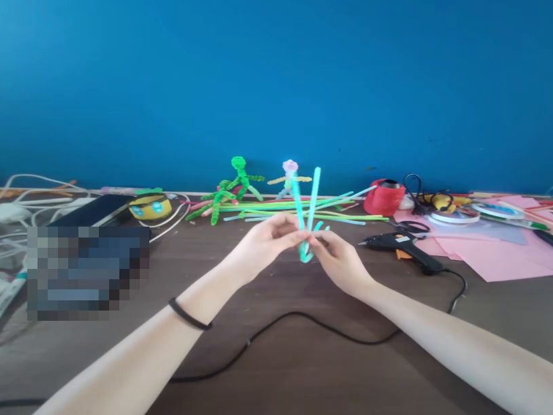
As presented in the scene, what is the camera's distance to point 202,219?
450mm

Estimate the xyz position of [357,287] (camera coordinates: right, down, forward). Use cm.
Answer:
(10.1, 13.2, 26.9)

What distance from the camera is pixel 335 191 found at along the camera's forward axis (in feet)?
4.912

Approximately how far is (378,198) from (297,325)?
0.317 metres

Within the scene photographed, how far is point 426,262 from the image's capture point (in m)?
0.320

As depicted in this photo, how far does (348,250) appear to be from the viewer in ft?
0.954

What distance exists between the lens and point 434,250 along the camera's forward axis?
357 millimetres

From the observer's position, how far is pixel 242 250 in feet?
0.801

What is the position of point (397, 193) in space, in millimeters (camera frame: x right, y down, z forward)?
(238, -37, 406)

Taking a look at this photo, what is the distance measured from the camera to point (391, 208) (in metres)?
0.426

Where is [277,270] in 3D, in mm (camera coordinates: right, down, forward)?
(2, 126, 339)

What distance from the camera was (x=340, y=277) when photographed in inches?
10.90

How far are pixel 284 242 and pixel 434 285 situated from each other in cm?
24.9

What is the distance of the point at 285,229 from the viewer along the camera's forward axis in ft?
0.913

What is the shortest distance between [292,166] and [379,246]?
256mm
